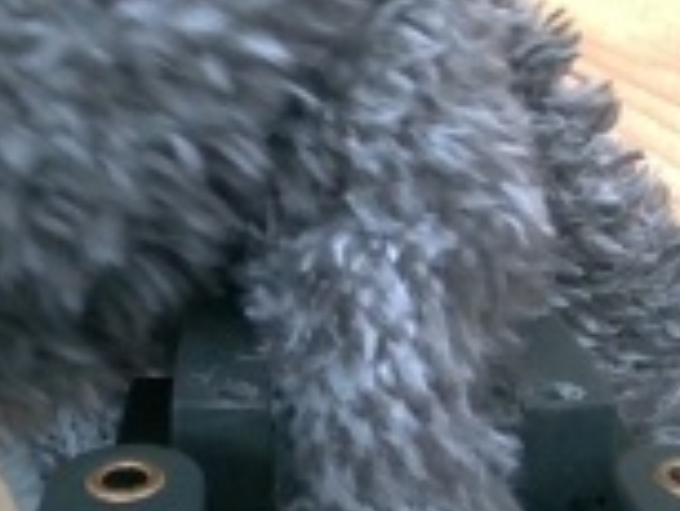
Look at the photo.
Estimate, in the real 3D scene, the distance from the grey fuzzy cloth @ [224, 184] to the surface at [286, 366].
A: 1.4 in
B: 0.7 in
B: 0.7 in

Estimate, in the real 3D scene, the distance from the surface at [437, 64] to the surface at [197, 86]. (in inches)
0.9 in

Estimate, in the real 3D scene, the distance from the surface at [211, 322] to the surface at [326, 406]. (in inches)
0.6 in

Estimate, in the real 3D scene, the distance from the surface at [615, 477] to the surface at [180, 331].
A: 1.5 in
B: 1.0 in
A: 1.5 in

